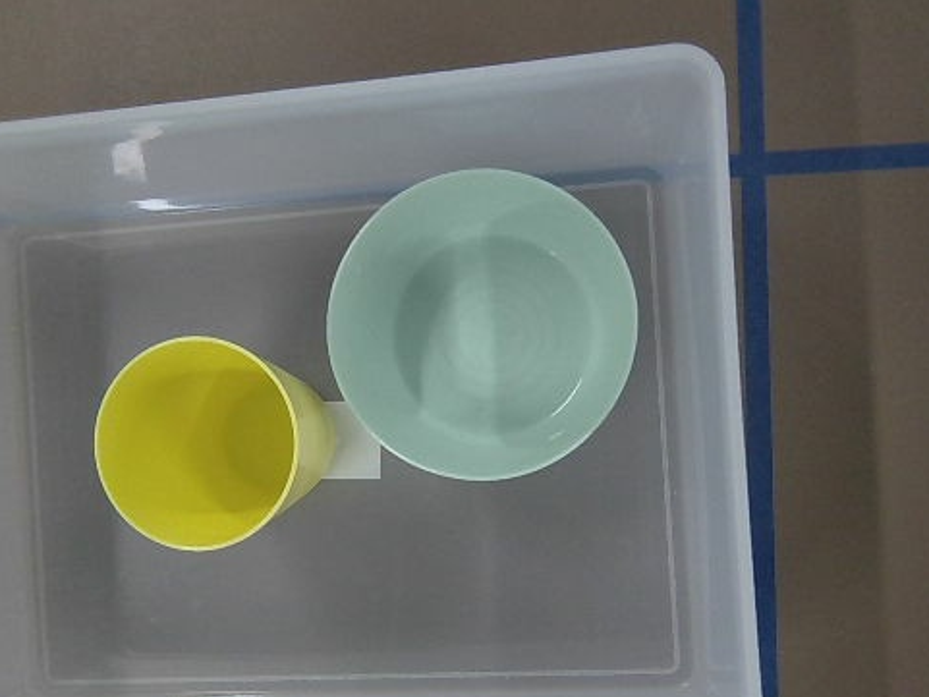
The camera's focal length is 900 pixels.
(1) Ignore everything else; how wide is the upright pale green bowl? No need to be exact.
Solution: 120 mm
(2) Which lies at a shorter distance from the camera: the box or the upright pale green bowl?
Solution: the box
(3) Along the viewing direction, how far away is the yellow cup? No need to be exact.
Solution: 381 mm
